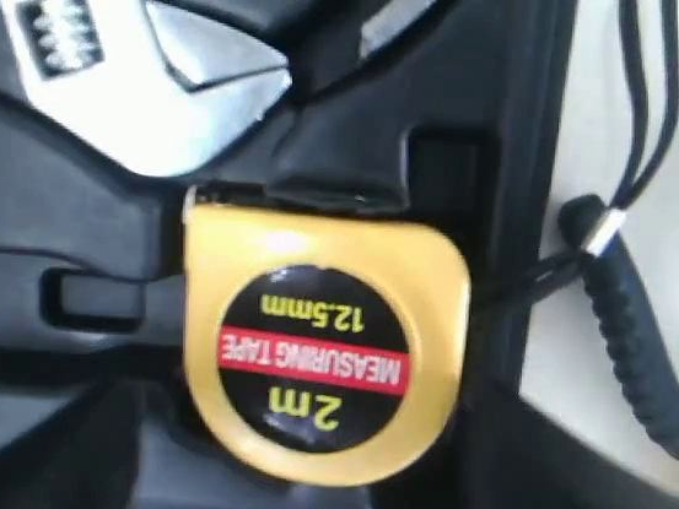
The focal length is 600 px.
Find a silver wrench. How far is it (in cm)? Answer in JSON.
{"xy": [163, 72], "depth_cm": 12.3}
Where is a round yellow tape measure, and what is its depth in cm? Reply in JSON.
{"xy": [324, 348], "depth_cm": 12.7}
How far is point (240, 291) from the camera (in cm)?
12.8
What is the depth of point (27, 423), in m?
0.131
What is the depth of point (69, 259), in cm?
13.6
